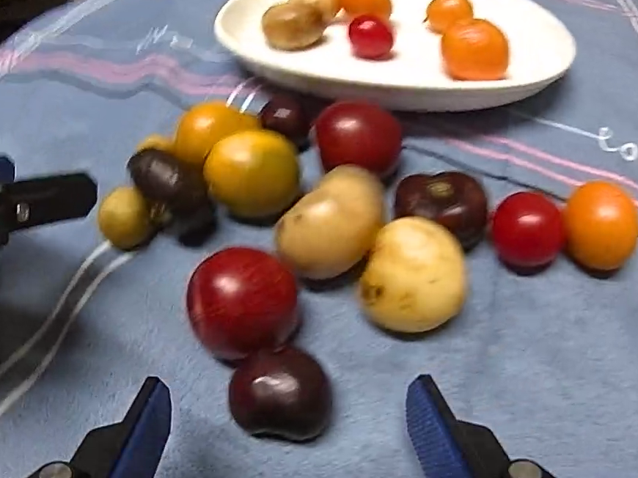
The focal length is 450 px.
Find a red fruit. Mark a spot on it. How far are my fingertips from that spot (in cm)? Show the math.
Where the fingertips would meet: at (294, 393), depth ≈ 12.9 cm
Red fruit: at (244, 301), depth ≈ 13.6 cm
Forward = object depth − fingertip depth = 13.6 − 12.9 = 0.7 cm
Right of the fingertips ≈ -1.5 cm
Down from the fingertips ≈ -2.7 cm
Total distance = √(forward² + right² + down²) = √(0.7² + (-1.5)² + (-2.7)²) = 3.2 cm
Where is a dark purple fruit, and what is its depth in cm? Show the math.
Position in the image: (281, 393)
Edges: (228, 394), (331, 394)
Span in pixels = 331 − 228 = 103 px
Physical span ≈ 3.1 cm
Distance from the camera = focal length × physical span / span in pixels = 450 × 3.1 / 103 = 13.5 cm
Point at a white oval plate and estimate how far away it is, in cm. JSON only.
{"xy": [540, 81], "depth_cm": 20.0}
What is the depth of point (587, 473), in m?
0.114
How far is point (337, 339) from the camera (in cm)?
16.0
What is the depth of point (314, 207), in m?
0.154
